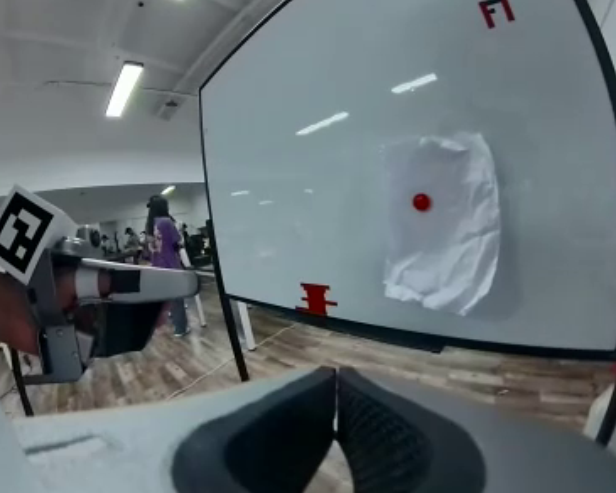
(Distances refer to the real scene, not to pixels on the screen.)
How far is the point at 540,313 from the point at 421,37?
1.712 feet

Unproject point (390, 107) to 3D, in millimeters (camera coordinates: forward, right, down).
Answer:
(429, 152, -265)

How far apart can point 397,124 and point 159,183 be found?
15.550 ft

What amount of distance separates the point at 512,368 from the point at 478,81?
178.5 cm

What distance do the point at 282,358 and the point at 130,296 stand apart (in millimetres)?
2118

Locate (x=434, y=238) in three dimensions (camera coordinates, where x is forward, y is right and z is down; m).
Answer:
(0.410, 0.220, -0.013)

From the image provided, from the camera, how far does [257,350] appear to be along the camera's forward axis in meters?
2.34

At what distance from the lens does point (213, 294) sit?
4549 mm

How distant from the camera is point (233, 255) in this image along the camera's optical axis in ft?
3.14

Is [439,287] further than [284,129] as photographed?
No

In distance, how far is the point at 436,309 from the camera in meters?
0.39

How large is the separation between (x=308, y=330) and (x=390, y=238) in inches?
92.36

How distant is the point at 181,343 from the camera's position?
8.594 feet

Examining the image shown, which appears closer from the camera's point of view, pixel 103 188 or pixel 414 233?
pixel 414 233

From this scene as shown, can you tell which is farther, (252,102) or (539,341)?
(252,102)

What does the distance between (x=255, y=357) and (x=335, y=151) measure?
2.12 metres

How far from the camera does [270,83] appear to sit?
65.7cm

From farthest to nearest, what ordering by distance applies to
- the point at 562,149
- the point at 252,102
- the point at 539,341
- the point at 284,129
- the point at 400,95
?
1. the point at 252,102
2. the point at 284,129
3. the point at 400,95
4. the point at 539,341
5. the point at 562,149

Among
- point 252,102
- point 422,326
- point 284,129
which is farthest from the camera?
point 252,102

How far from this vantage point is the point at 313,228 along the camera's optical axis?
629 mm

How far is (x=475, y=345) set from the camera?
388mm

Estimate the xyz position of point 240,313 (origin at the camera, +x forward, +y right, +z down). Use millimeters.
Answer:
(2374, -646, 631)

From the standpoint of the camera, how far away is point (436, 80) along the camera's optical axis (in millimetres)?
358
